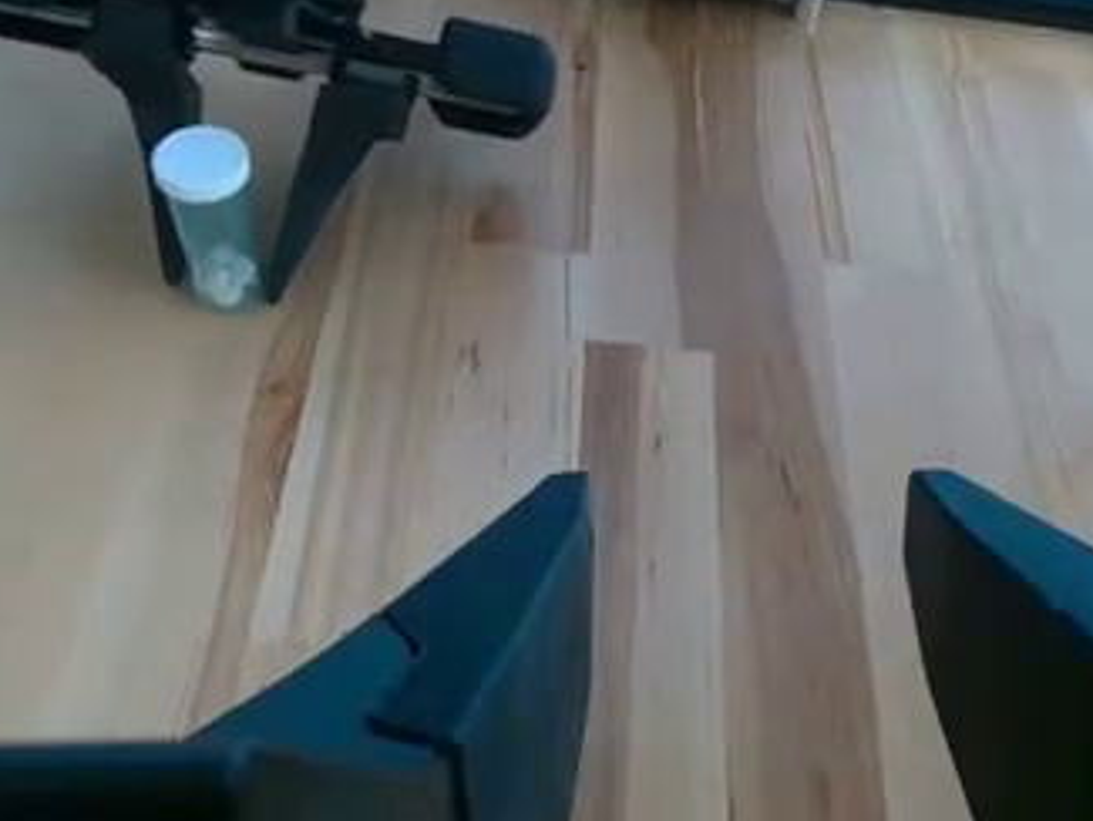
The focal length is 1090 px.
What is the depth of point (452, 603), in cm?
7.5
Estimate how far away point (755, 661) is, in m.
0.311
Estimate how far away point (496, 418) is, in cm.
34.9
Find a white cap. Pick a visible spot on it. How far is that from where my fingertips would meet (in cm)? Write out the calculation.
Where the fingertips would meet: at (772, 516), depth ≈ 10.9 cm
White cap: at (196, 159), depth ≈ 32.2 cm
Ahead = object depth - fingertip depth = 32.2 - 10.9 = 21.3 cm
Right of the fingertips ≈ -15.0 cm
Down from the fingertips ≈ -6.9 cm
Total distance = sqrt(ahead^2 + right^2 + down^2) = sqrt(21.3^2 + (-15.0)^2 + (-6.9)^2) = 26.9 cm
